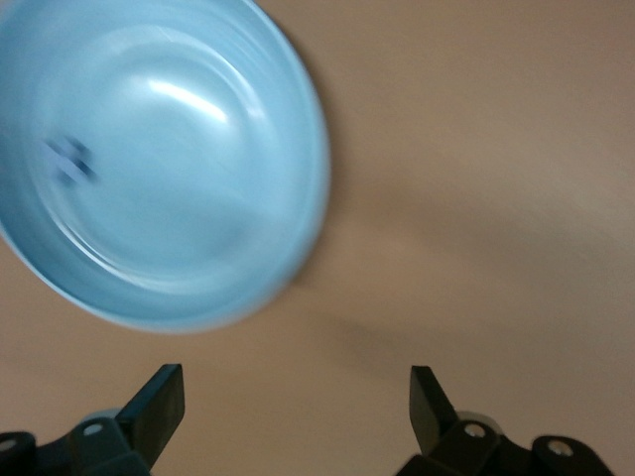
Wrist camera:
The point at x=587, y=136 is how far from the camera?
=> 210 mm or so.
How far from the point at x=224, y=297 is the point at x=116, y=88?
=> Straight line: 134 mm.
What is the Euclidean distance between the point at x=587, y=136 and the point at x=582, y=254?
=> 69 mm
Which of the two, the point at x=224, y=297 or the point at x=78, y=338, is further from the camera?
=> The point at x=78, y=338 lies farther out.
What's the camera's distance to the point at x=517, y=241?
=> Roughly 228 mm from the viewpoint.
